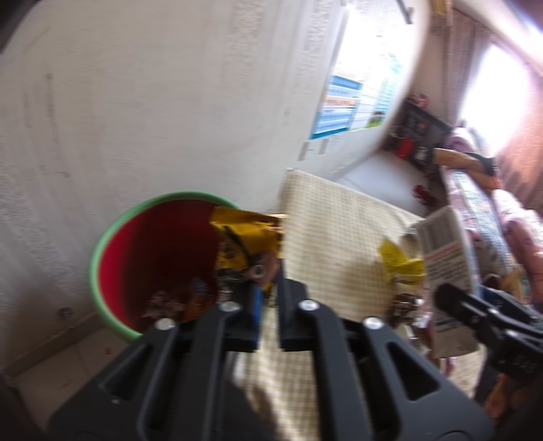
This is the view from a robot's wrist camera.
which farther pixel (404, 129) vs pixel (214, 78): pixel (404, 129)
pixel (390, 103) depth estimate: 1412 mm
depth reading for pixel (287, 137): 674 mm
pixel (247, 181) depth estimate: 665 mm
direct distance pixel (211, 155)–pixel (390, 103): 1712 mm
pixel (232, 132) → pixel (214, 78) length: 155 mm
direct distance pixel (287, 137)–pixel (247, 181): 204 mm
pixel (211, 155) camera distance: 482 mm
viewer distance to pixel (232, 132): 485 mm
